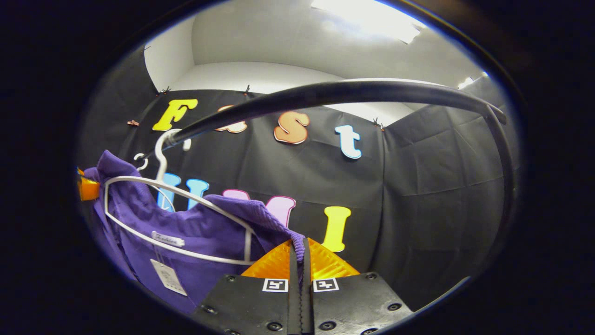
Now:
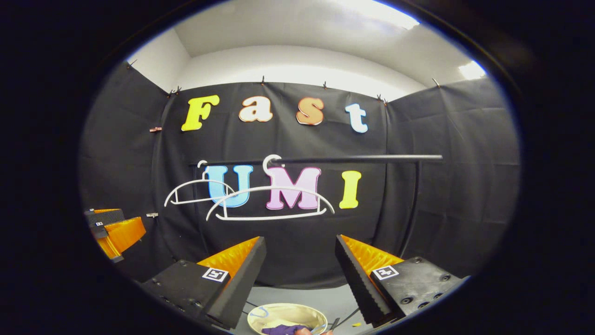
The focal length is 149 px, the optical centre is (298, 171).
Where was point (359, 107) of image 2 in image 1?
[352, 129]
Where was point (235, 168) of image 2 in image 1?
[189, 182]
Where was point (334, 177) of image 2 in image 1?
[314, 213]
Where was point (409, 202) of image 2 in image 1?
[412, 243]
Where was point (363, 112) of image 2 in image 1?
[357, 136]
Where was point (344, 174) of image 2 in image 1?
[327, 209]
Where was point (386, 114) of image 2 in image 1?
[383, 141]
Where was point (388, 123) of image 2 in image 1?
[386, 151]
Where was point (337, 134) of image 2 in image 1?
[323, 158]
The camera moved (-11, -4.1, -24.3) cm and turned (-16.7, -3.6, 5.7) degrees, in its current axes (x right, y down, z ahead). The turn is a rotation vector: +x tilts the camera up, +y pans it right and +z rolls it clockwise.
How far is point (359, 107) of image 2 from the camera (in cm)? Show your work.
In image 1: (352, 129)
Lens distortion: too large to triangulate
Depth ~ 105.9 cm
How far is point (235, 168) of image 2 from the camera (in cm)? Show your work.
In image 1: (189, 182)
Lens distortion: too large to triangulate
Depth ~ 85.6 cm
